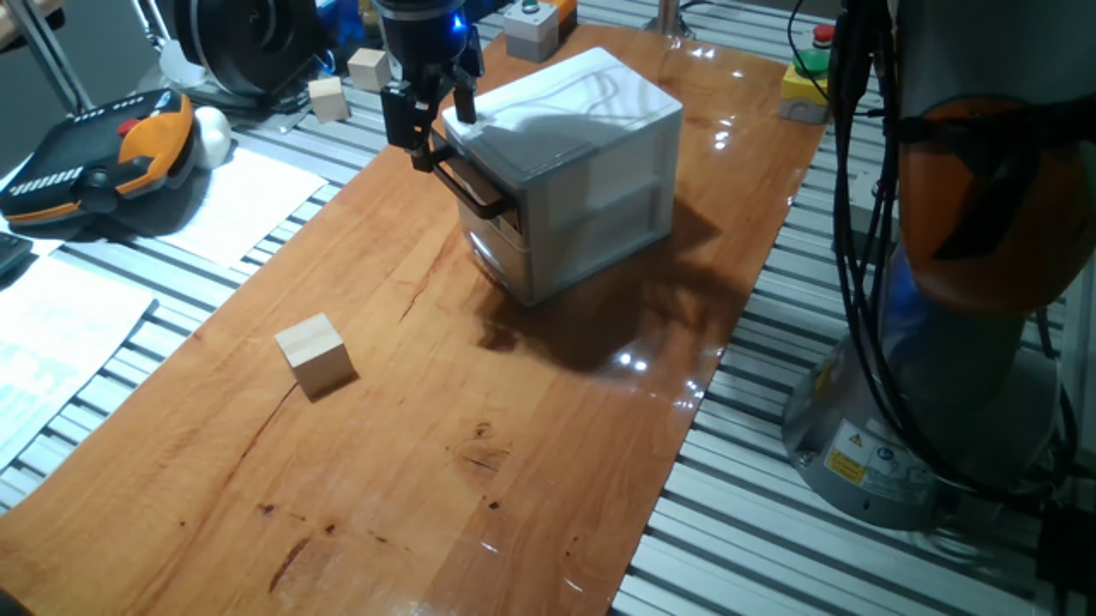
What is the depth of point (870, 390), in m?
0.691
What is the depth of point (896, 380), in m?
0.667
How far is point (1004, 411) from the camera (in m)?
0.657
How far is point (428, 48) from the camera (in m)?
0.708
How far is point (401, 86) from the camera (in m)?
0.727
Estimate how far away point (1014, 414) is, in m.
0.668
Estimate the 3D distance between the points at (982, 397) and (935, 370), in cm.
4.2
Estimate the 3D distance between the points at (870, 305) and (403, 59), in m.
0.476
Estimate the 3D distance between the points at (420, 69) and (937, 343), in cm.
51.3
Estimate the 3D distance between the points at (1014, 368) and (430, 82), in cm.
56.9
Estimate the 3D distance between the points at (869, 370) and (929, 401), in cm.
5.4
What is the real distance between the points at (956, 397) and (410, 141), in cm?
53.0
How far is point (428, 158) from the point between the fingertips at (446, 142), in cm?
5.2
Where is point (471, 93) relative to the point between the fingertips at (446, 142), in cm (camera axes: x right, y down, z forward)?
2.7, -5.1, -0.4
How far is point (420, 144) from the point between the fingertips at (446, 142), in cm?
6.8
